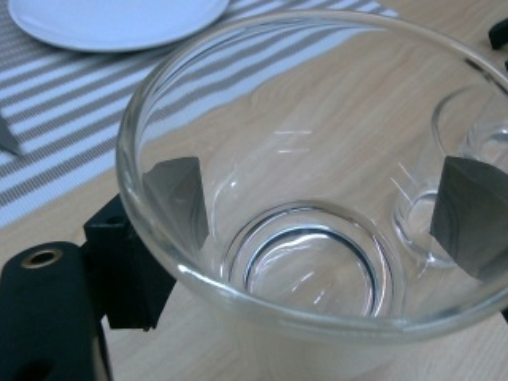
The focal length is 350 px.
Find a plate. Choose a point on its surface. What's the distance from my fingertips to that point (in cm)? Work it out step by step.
Where the fingertips would meet: pixel (315, 175), depth ≈ 10.8 cm
Plate: pixel (86, 26), depth ≈ 32.2 cm
Ahead = object depth - fingertip depth = 32.2 - 10.8 = 21.4 cm
Right of the fingertips ≈ -20.6 cm
Down from the fingertips ≈ -15.1 cm
Total distance = sqrt(ahead^2 + right^2 + down^2) = sqrt(21.4^2 + (-20.6)^2 + (-15.1)^2) = 33.3 cm
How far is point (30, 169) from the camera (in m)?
0.229
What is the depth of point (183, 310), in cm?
18.3
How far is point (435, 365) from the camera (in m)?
0.175
